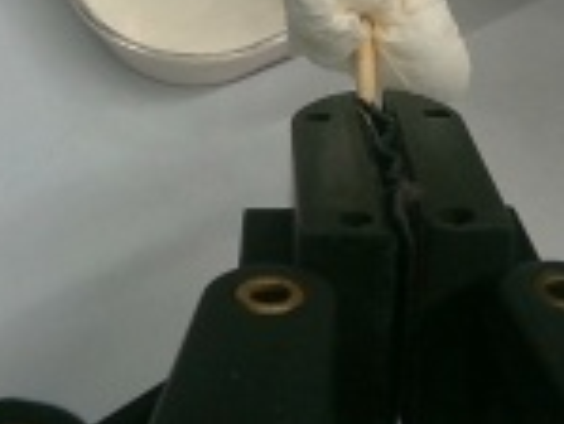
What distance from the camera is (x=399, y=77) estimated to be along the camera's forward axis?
13.5 cm

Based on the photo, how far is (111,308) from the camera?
170mm

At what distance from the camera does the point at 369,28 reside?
131mm

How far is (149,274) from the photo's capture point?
0.175m

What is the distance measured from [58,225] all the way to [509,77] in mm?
119

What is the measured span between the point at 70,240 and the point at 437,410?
0.370 ft

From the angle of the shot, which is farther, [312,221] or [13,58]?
[13,58]

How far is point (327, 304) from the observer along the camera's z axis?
0.073 m

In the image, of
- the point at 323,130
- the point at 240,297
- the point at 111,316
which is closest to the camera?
the point at 240,297

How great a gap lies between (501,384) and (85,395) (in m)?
0.106

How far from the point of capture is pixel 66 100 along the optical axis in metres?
0.194

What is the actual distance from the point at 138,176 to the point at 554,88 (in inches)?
4.30

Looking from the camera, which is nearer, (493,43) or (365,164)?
(365,164)

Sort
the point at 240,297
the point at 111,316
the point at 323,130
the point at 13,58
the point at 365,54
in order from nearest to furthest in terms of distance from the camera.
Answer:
the point at 240,297 → the point at 323,130 → the point at 365,54 → the point at 111,316 → the point at 13,58

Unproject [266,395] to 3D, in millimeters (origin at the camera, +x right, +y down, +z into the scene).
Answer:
(-1, 13, 62)

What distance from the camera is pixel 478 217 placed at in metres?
0.080

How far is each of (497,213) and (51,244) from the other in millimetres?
118

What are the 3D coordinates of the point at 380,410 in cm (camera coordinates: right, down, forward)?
(1.0, 1.9, 8.2)

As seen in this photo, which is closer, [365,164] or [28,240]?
[365,164]

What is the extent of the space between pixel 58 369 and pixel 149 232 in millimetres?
34

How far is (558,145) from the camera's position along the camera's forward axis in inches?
7.99

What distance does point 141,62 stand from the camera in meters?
0.187

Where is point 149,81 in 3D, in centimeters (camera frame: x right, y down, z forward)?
(-3.2, -3.2, 19.9)
